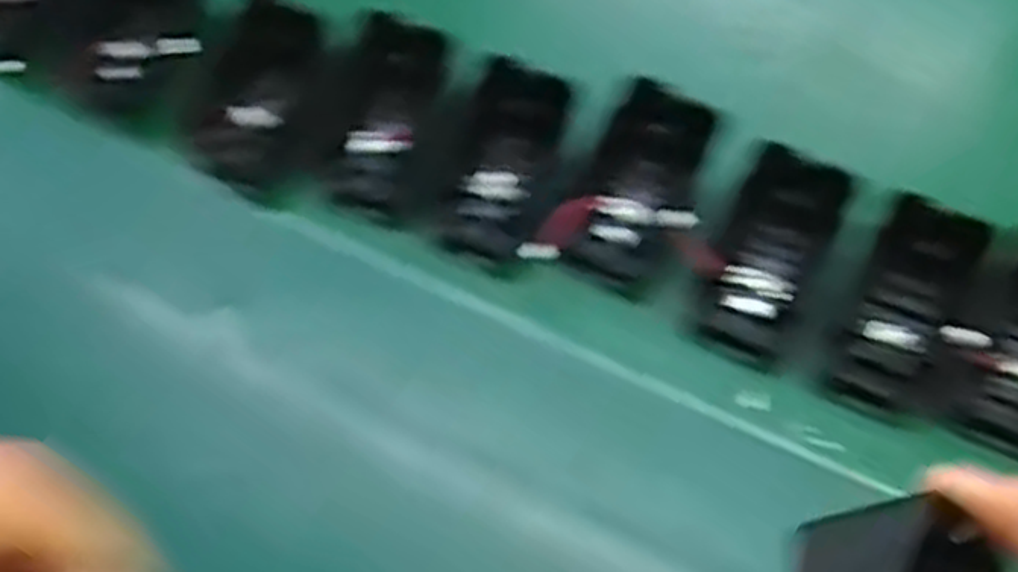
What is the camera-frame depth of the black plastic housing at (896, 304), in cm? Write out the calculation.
Opposite edges: (947, 208), (865, 408)
Physical size across the line of sight ≈ 7.6 cm
Size in the image = √((947 - 865)² + (408 - 208)²) = 216 px
Focal length ≈ 1130 px
Distance from the camera = focal length × physical size / size in the image = 1130 × 7.6 / 216 = 39.8 cm
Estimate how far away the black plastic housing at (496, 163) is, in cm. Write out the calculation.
Opposite edges: (535, 70), (472, 258)
Physical size across the line of sight ≈ 7.5 cm
Size in the image = √((535 - 472)² + (258 - 70)²) = 198 px
Distance from the camera = focal length × physical size / size in the image = 1130 × 7.5 / 198 = 42.8 cm
